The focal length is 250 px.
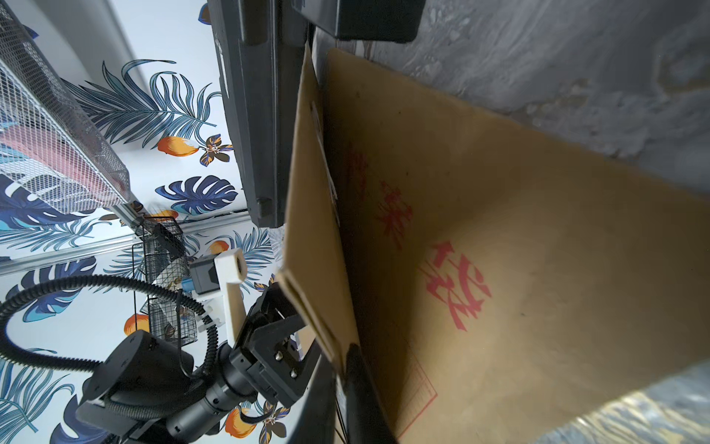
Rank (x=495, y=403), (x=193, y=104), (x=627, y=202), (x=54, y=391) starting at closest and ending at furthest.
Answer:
(x=627, y=202), (x=495, y=403), (x=193, y=104), (x=54, y=391)

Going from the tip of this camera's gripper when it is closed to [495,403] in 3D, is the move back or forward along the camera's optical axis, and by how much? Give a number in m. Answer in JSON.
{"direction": "forward", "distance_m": 0.028}

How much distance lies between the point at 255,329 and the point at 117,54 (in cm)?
51.2

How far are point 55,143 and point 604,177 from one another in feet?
1.96

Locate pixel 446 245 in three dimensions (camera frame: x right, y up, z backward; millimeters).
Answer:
(55, -14, -133)

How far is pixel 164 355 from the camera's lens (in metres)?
0.25

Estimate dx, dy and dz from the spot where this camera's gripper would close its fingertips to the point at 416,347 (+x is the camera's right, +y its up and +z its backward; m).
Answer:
(0.051, -0.036, -0.082)

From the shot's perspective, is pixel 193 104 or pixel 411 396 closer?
pixel 411 396

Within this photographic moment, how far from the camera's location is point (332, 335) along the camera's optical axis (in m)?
0.08

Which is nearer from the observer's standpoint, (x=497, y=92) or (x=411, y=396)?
(x=497, y=92)

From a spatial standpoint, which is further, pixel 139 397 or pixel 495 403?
pixel 139 397

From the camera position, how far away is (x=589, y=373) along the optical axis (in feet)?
0.28

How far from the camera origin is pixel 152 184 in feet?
2.34

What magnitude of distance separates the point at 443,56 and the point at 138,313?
1024 mm

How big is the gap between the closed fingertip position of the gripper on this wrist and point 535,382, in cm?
8.0

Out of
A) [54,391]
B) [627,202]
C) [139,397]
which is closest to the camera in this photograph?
[627,202]

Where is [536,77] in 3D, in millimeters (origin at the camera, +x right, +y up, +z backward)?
(64, 43, -82)

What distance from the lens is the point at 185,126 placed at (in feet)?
1.98

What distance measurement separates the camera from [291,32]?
0.23 meters

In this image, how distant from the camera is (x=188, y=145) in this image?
65.0 cm

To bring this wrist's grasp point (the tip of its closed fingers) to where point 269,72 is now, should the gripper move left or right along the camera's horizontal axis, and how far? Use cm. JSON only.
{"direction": "left", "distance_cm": 7.4}

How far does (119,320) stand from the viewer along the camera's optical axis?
767mm

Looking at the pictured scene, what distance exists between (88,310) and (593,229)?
112.9 centimetres

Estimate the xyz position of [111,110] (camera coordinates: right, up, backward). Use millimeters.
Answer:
(-473, 203, -505)

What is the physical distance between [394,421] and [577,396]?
18.6 cm

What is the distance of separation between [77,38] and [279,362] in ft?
1.84

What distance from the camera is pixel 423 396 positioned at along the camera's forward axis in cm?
18.1
